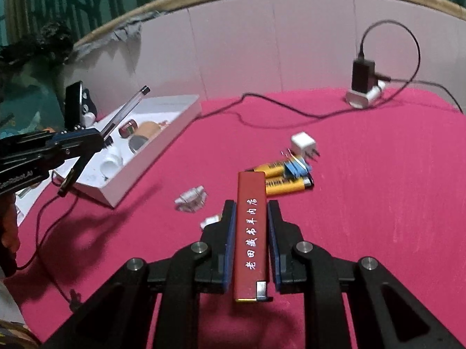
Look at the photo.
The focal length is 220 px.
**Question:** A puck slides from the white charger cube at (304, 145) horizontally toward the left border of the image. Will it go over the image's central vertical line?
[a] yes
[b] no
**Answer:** a

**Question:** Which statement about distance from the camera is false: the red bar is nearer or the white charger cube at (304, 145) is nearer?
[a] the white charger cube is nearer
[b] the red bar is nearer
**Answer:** a

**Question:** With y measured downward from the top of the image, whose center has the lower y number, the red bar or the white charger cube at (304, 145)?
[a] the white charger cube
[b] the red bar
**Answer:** a

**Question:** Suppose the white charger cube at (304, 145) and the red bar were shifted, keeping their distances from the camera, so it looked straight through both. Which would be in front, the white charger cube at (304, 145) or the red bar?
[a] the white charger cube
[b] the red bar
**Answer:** b

